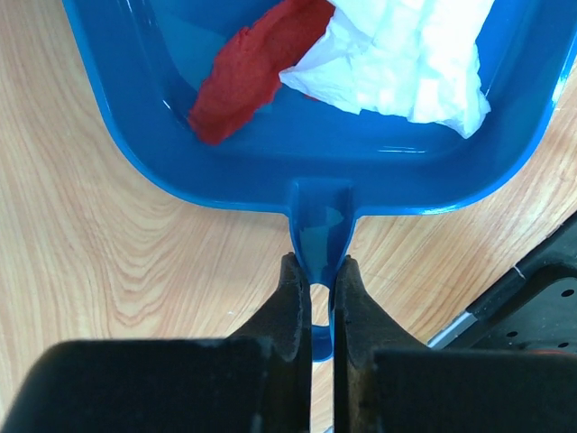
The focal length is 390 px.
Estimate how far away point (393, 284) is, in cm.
19.5
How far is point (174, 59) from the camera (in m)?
0.113
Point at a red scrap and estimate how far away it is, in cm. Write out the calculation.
Position in the image: (267, 47)
Edge pixels: (227, 42), (279, 83)
Apparent span = √((279 - 227)² + (83 - 42)²) = 66 px
Physical span ≈ 1.8 cm
Distance = focal length × physical span / apparent span = 390 × 1.8 / 66 = 10.6 cm
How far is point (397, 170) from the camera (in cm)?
12.9
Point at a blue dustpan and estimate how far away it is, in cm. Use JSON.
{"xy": [325, 166], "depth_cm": 12.9}
